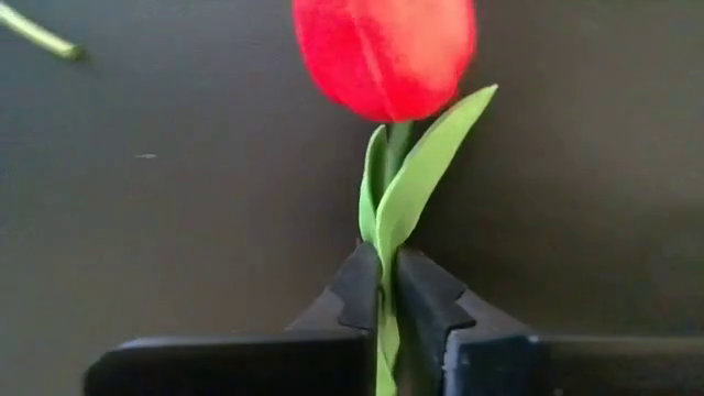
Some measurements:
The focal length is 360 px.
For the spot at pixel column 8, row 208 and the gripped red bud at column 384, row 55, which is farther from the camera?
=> The spot at pixel column 8, row 208 is more distant.
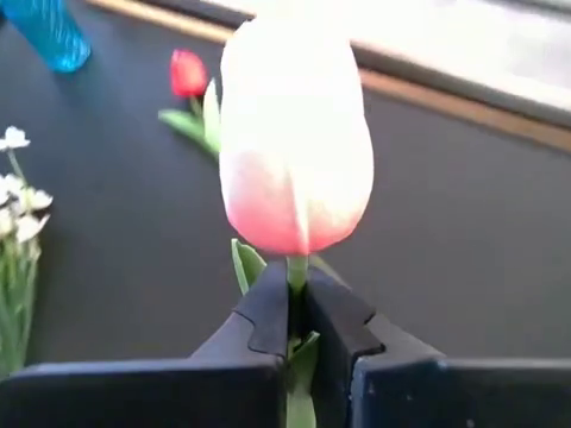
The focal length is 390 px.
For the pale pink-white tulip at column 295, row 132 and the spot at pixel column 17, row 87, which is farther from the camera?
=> The spot at pixel column 17, row 87 is more distant.
